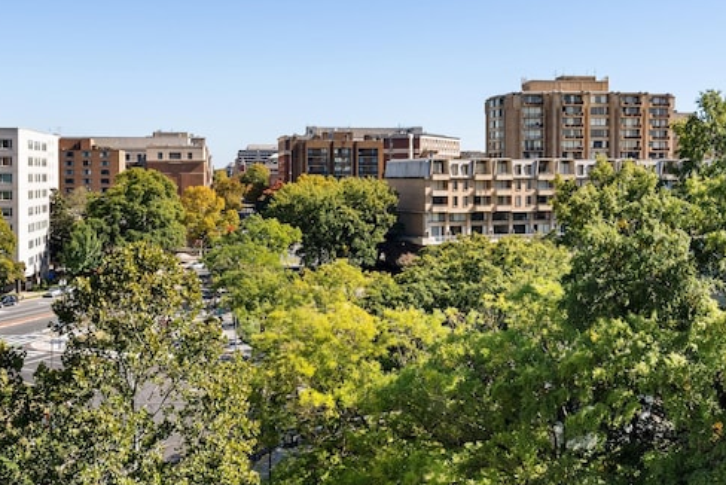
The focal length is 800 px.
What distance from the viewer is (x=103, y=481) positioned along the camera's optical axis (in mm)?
17107

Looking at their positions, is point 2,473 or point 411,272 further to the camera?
point 411,272

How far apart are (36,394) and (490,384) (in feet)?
38.1

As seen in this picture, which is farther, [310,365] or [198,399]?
[310,365]

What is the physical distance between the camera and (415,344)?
94.9ft

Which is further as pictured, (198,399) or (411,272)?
(411,272)

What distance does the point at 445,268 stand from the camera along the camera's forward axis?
50.2m

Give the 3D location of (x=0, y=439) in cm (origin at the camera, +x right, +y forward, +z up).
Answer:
(-833, 1809, -454)

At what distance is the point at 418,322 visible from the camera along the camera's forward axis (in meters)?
27.6

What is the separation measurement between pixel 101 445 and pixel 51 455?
1.43 metres

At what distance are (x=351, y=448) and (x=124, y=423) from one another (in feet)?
28.6

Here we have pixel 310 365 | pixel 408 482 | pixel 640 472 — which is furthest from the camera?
pixel 310 365

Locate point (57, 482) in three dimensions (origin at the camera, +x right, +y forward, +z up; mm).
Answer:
(-6825, 17596, -5366)

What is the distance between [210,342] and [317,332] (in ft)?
23.2

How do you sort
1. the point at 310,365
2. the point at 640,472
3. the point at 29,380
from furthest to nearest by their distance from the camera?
the point at 29,380
the point at 310,365
the point at 640,472

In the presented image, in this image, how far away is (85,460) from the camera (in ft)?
57.5

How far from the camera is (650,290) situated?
705 inches

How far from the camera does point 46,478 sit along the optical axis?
17.7 metres

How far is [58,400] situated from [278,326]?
40.5 ft

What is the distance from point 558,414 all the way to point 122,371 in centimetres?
1100

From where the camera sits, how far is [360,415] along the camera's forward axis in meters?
26.5

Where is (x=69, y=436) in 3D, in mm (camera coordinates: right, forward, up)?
(-6559, 17605, -4336)

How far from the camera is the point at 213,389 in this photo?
763 inches
